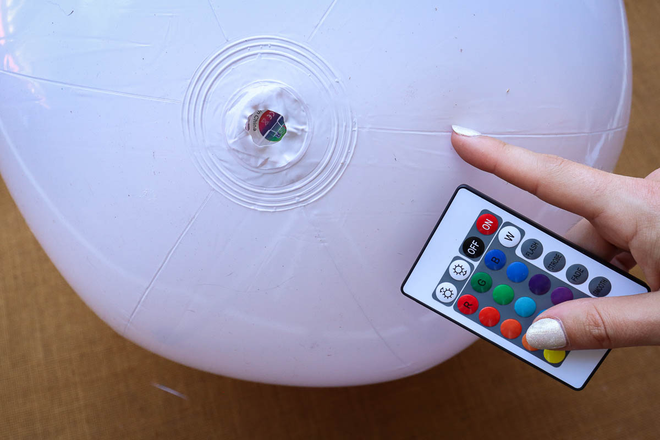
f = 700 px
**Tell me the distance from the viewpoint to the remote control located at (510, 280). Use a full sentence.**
Along the camera's viewing axis, the remote control located at (510, 280) is 29.5 cm out.

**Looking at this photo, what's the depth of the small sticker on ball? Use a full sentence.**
In camera coordinates, the small sticker on ball has a depth of 27.6 cm.

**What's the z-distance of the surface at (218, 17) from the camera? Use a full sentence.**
Along the camera's viewing axis, the surface at (218, 17) is 27.4 cm out.

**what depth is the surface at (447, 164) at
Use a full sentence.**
The surface at (447, 164) appears at a camera distance of 28.5 cm.

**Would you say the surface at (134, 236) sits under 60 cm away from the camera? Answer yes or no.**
yes

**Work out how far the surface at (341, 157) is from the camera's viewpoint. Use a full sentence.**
From the lens, the surface at (341, 157) is about 27.7 cm away.

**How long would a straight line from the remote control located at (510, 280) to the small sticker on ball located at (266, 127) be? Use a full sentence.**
The distance separating the remote control located at (510, 280) and the small sticker on ball located at (266, 127) is roughly 12.1 cm.

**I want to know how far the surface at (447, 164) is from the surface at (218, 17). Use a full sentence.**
distance from the surface at (447, 164) to the surface at (218, 17) is roughly 10.9 cm

